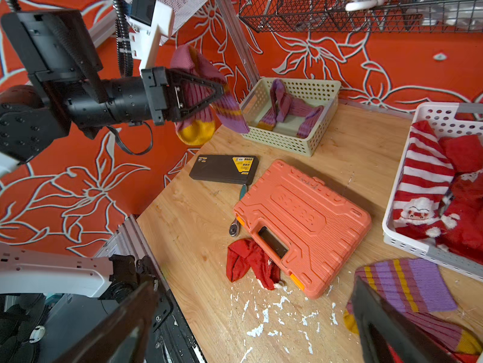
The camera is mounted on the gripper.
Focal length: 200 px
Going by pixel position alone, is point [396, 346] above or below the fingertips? Below.
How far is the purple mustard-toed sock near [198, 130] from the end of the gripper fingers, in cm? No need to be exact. 30 centimetres.
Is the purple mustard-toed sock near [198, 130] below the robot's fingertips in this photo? No.
